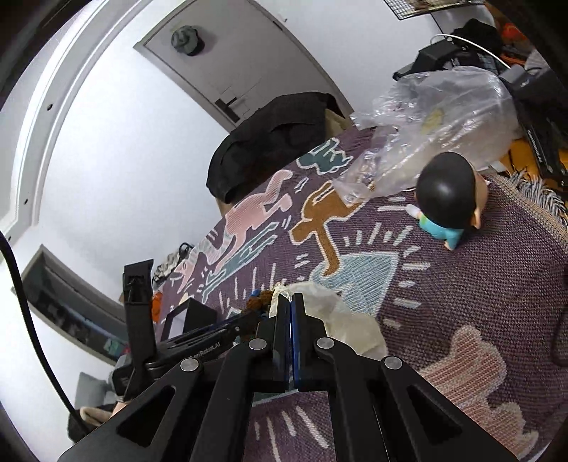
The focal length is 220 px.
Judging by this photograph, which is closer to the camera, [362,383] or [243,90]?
[362,383]

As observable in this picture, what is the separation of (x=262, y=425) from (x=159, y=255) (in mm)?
2251

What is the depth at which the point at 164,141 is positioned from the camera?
4.589 feet

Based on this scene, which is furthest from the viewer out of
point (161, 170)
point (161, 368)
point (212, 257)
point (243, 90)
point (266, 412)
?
point (161, 170)

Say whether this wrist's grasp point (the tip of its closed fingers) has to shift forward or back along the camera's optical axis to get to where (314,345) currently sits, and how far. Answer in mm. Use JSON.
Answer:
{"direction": "back", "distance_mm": 51}

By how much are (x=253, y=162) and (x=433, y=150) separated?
57.8 cm

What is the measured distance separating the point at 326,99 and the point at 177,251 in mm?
1850

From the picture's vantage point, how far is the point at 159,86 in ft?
3.67

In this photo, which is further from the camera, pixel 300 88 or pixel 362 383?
pixel 300 88

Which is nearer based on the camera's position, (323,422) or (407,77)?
(323,422)

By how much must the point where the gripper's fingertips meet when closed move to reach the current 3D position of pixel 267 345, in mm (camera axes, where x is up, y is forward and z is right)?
(-2, -51, -9)

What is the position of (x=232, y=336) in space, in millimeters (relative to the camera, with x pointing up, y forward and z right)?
(-89, 194, -53)

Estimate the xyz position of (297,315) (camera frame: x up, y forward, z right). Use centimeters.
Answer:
(-3.3, 9.9, 0.5)

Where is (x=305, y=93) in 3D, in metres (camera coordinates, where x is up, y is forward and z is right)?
(0.475, 0.572, 0.057)

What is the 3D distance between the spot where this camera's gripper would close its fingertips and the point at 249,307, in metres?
0.15

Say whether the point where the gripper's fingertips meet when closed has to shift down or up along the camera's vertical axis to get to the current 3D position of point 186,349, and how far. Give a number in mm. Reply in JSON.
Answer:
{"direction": "down", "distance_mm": 52}

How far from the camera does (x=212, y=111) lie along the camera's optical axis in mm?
1343

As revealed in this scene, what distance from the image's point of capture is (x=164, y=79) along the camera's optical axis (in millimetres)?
1094

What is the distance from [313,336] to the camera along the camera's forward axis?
0.09 meters

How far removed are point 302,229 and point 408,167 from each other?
0.643 ft

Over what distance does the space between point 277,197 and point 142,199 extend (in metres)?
1.75

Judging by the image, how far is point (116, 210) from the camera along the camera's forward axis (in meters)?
1.62

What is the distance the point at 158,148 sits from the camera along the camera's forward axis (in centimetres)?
141.7

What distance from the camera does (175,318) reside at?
38.4cm

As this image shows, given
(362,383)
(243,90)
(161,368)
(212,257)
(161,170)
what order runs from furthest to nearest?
(161,170)
(243,90)
(212,257)
(161,368)
(362,383)

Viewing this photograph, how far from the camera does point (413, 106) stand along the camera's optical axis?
0.735 ft

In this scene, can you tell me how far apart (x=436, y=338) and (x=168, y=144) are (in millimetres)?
1882
